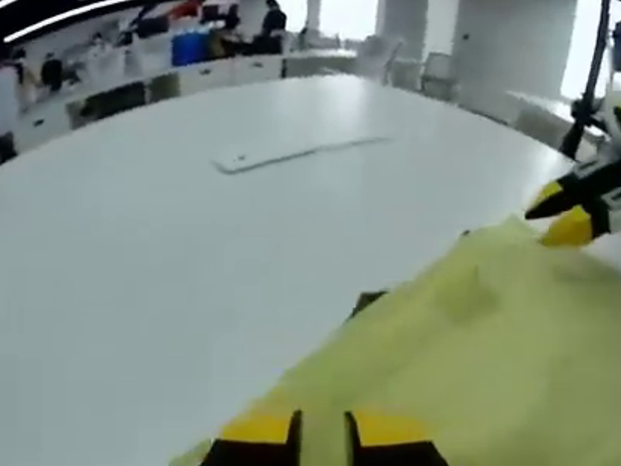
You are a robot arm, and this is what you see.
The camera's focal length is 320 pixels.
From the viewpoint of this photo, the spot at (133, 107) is 258 centimetres away.
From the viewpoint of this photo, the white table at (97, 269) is 22 centimetres away.
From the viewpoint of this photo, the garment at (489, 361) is 15 centimetres away.
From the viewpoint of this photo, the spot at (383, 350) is 16 centimetres away.
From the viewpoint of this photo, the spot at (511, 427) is 12 centimetres away.
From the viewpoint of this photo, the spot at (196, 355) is 17 centimetres away.
